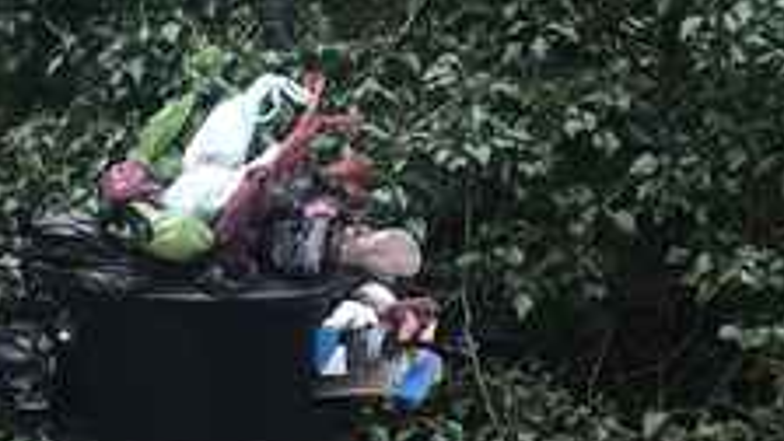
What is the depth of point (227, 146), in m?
3.629
